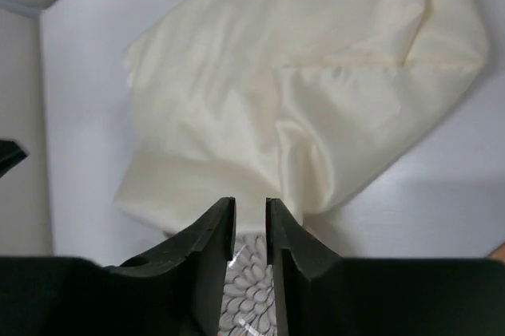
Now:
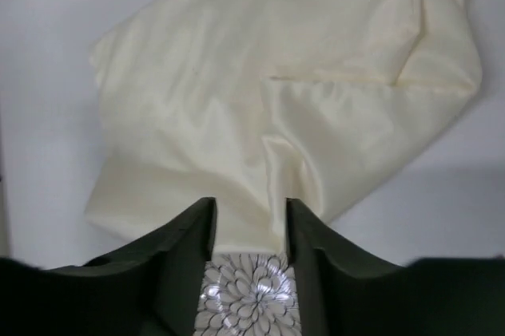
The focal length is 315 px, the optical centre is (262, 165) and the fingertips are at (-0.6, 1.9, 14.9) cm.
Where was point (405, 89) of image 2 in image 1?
[411, 68]
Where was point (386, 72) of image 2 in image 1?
[393, 53]
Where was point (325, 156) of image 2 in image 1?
[335, 137]
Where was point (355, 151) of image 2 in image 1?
[364, 131]
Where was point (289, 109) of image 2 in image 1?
[300, 95]
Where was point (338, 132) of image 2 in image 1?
[346, 113]
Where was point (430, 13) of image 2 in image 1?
out of view
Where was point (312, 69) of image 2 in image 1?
[322, 56]
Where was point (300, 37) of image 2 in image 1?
[310, 27]
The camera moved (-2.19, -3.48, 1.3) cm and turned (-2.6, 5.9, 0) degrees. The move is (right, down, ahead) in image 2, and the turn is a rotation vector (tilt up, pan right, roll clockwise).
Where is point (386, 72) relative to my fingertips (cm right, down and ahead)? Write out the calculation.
Same point in image 1: (393, 53)
Lens distortion: small
With the camera's turn undone = (393, 53) rotated by (2.6, -5.9, 0) degrees = (358, 41)
Shift in y = 41 - 72 = -31 px
Pixels from centre = 41 - 165 = -124 px
Depth = (focal length * move down - pixels from centre * move ahead) / shift = (315 * (-3.48) - (-124) * 1.3) / (-31) = (-1096.2 - (-161.2)) / (-31) = -935 / (-31) = 30.2 cm
Right of the camera ~ 12.1 cm
Down from the camera ~ -9.1 cm
From the fingertips = (right, down, depth) - fingertips = (12.1, -9.1, 30.2) - (-0.6, 1.9, 14.9) = (12.7, -11.0, 15.3) cm
Between the fingers? no
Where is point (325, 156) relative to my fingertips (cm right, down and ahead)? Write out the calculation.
Same point in image 1: (335, 137)
Lens distortion: small
With the camera's turn undone = (335, 137) rotated by (2.6, -5.9, 0) degrees = (302, 123)
Shift in y = 123 - 156 = -33 px
Pixels from centre = 123 - 165 = -42 px
Depth = (focal length * move down - pixels from centre * move ahead) / shift = (315 * (-3.48) - (-42) * 1.3) / (-33) = (-1096.2 - (-54.6)) / (-33) = -1041.6 / (-33) = 31.6 cm
Right of the camera = (x - centre x) * depth / focal length = (325 - 262) * 31.6 / 315 = 6.3 cm
Down from the camera = (y - centre y) * depth / focal length = (156 - 165) * 31.6 / 315 = -0.9 cm
From the fingertips = (right, down, depth) - fingertips = (6.3, -0.9, 31.6) - (-0.6, 1.9, 14.9) = (6.9, -2.8, 16.7) cm
Between the fingers? no
